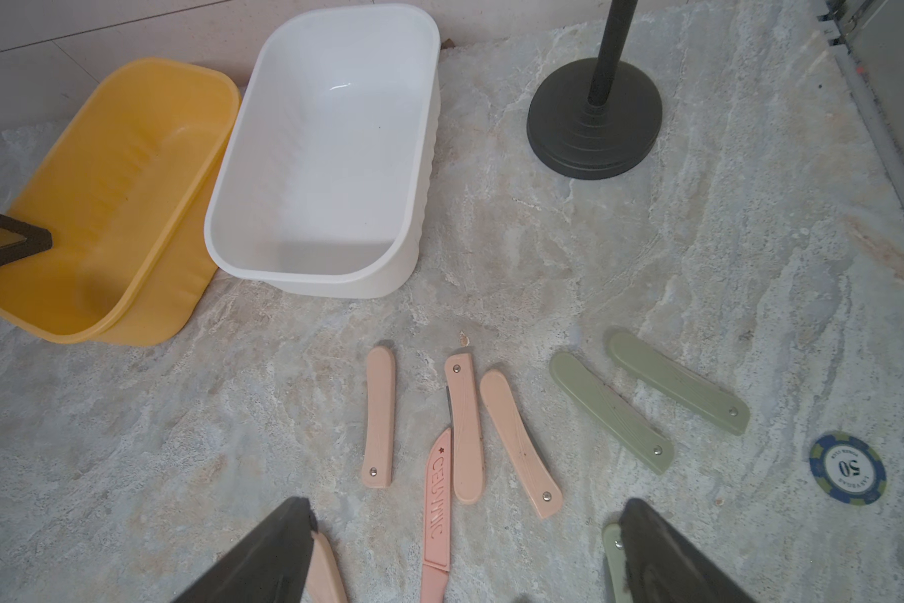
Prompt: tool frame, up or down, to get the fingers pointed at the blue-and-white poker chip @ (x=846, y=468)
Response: Down.

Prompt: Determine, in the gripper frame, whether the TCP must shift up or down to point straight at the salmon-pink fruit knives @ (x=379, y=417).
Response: Down.

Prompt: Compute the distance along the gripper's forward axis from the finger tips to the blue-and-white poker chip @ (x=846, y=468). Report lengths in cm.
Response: ~9.4 cm.

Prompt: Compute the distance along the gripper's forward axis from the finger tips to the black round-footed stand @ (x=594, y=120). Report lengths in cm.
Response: ~27.7 cm.

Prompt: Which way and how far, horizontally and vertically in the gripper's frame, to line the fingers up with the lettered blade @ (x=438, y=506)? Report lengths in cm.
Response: Left: 2.0 cm, down: 13.6 cm.

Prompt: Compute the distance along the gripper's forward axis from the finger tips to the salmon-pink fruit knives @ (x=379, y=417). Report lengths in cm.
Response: ~14.0 cm.

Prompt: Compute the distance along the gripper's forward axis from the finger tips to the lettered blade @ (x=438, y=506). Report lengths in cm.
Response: ~9.9 cm.

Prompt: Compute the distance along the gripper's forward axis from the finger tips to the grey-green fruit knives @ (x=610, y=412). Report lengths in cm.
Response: ~12.4 cm.

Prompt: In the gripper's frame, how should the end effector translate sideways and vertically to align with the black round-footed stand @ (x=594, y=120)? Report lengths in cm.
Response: Right: 11.3 cm, up: 9.8 cm.

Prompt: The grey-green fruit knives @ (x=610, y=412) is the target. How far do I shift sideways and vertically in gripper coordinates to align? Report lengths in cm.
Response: Right: 10.2 cm, down: 7.7 cm.

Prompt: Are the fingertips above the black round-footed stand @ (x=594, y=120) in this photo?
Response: No.

